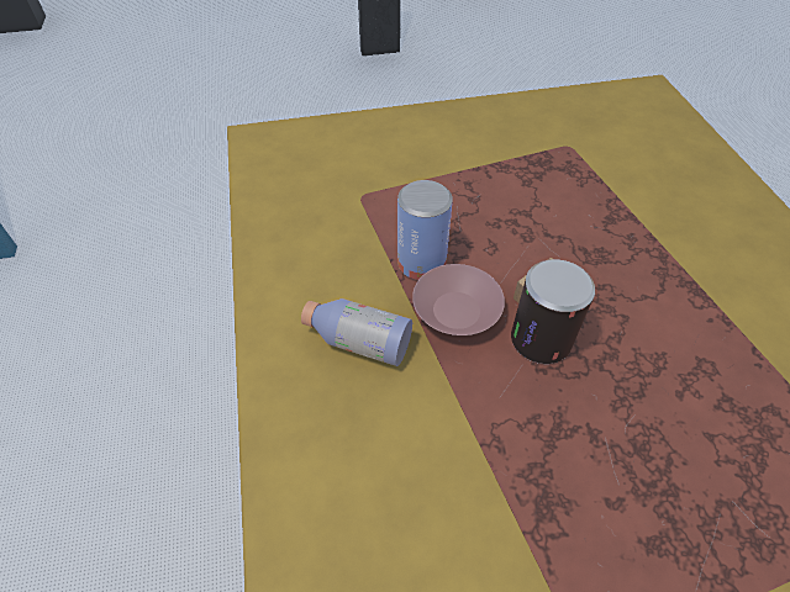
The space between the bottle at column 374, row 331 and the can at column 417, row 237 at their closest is 8.6 centimetres.
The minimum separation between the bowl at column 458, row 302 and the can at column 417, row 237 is 0.6 centimetres.
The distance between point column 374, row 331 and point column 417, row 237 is 13.2 centimetres.
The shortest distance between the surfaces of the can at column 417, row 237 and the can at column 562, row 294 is 12.0 centimetres.
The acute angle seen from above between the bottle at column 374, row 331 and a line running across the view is 21°.
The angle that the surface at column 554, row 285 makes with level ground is 0°.
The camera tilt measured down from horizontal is 51°.
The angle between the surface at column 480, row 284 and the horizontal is 43°.
